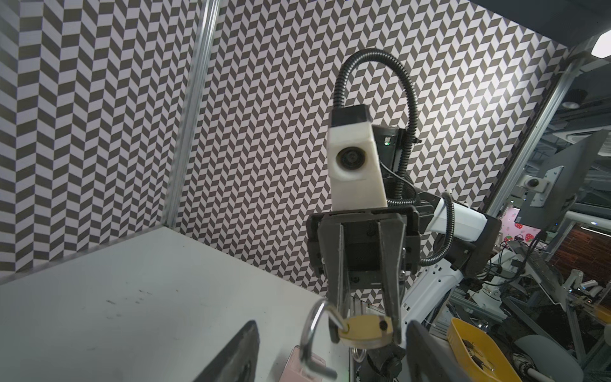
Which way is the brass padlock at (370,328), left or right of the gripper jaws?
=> right
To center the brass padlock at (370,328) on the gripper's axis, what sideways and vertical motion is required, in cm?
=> right by 2.3 centimeters, then down by 2.2 centimeters
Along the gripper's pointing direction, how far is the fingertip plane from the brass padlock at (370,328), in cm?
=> approximately 1.8 centimeters
